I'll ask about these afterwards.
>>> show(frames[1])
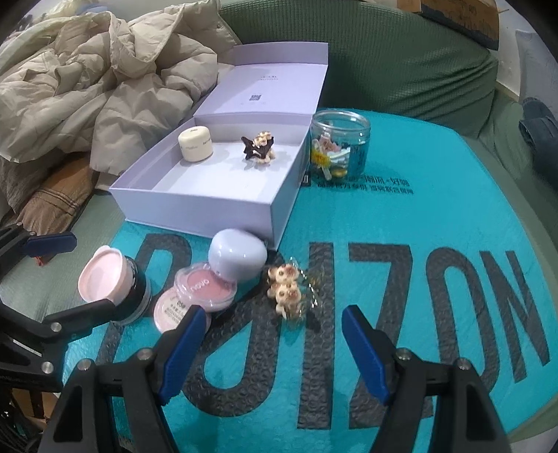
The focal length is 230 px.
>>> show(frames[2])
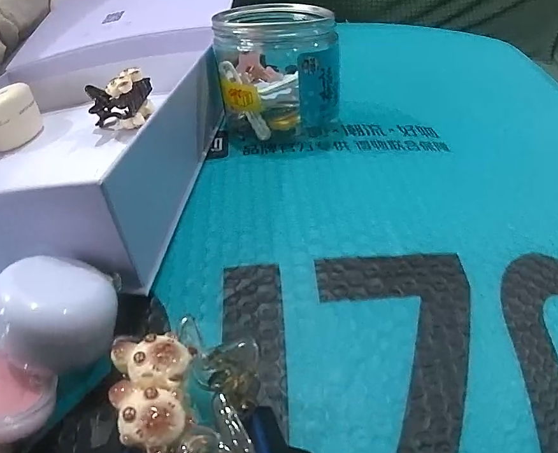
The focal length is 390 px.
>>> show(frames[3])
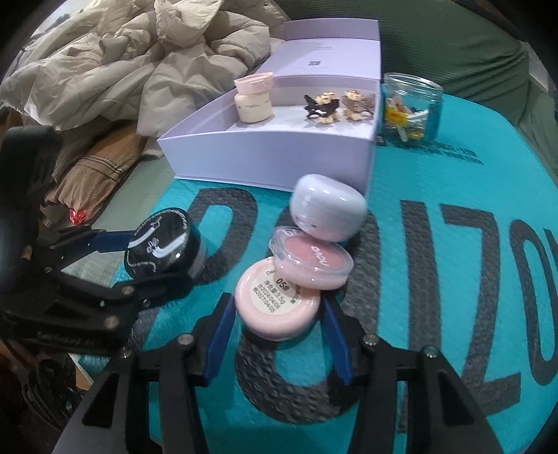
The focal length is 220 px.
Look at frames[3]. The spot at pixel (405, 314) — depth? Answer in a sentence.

The depth is 11.0 cm.

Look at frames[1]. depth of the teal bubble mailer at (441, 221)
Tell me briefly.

Approximately 23.8 cm.

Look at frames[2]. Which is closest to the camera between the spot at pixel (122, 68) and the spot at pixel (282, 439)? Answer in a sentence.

The spot at pixel (282, 439) is nearer.

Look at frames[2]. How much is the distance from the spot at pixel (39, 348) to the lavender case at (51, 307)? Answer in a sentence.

My estimate is 1.5 cm.

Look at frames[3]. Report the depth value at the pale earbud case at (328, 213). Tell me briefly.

Approximately 12.1 cm.

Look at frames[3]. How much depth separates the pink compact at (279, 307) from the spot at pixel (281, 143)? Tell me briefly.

Around 3.8 cm, I think.

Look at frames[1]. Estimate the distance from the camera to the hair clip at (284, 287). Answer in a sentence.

It's roughly 15.4 cm from the lens.

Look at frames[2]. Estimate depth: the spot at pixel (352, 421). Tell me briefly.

Looks like 12.0 cm.

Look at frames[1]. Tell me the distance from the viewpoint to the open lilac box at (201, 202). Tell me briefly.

Around 20.0 cm.

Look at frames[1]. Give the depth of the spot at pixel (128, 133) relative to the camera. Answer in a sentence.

It's roughly 32.6 cm from the lens.

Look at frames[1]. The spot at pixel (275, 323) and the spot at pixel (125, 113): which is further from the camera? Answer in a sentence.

I think the spot at pixel (125, 113).

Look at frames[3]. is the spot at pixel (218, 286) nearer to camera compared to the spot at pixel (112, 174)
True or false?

True

